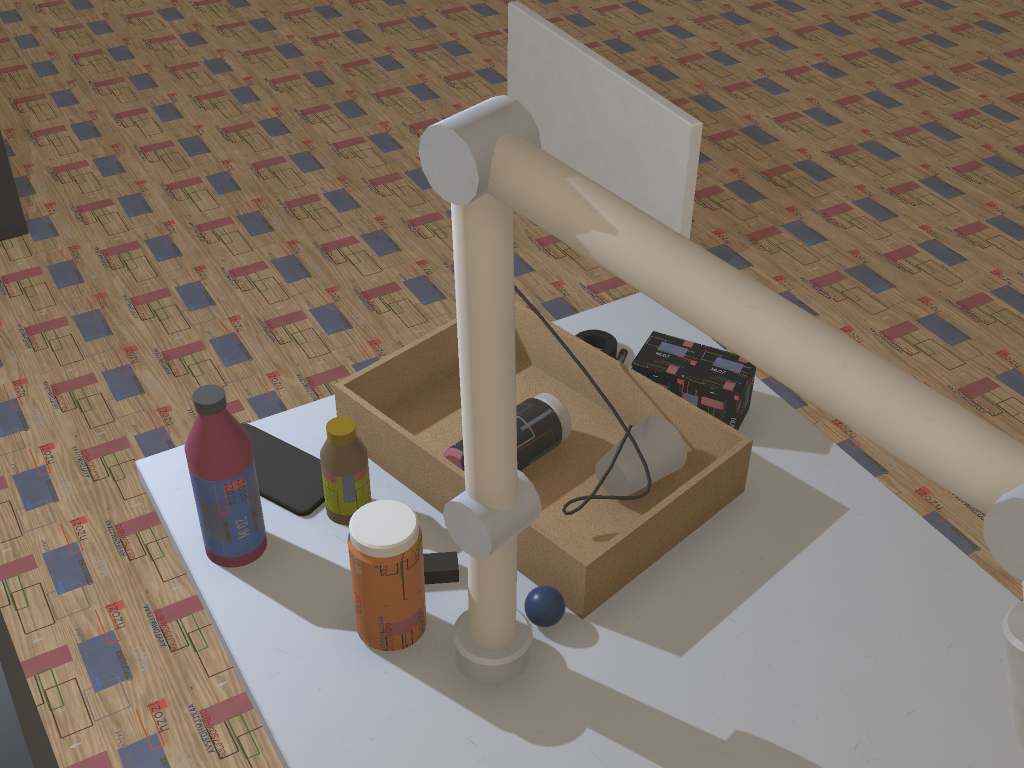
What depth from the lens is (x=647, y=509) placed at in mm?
1318

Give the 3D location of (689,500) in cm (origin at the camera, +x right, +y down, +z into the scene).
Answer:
(18.1, 11.9, 125.4)

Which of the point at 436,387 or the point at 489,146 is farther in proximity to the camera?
the point at 436,387

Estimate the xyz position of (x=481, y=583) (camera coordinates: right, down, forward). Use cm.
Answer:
(-2.7, 17.4, 107.6)

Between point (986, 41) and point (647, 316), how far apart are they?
3.270 metres

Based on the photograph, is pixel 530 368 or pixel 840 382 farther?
pixel 530 368

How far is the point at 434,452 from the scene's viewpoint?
50.34 inches

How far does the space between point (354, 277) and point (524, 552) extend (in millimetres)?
1969

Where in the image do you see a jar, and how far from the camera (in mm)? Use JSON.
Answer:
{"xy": [387, 575], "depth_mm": 1097}

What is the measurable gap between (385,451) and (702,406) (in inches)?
14.20

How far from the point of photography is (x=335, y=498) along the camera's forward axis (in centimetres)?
127.8

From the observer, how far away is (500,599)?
1.088 meters

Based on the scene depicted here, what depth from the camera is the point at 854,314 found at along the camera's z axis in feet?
9.832

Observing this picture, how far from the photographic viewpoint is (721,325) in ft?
2.443

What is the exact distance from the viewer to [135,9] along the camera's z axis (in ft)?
14.608

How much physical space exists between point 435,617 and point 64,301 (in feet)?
6.943

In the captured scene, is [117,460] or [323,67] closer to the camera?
[117,460]

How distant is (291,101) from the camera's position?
12.727 ft
